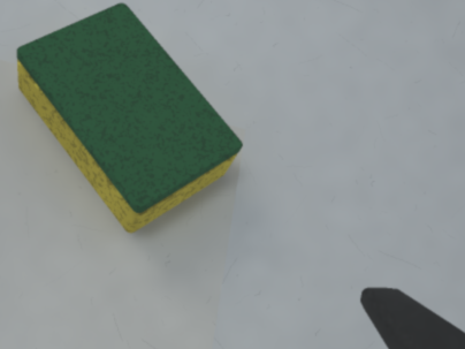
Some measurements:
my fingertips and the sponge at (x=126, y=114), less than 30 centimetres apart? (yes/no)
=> yes
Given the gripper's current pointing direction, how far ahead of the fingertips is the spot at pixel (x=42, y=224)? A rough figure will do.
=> 17 centimetres
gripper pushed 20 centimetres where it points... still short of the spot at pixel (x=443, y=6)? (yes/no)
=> yes
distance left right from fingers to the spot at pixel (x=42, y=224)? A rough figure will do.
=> 4 centimetres left
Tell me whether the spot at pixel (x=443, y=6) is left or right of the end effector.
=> right
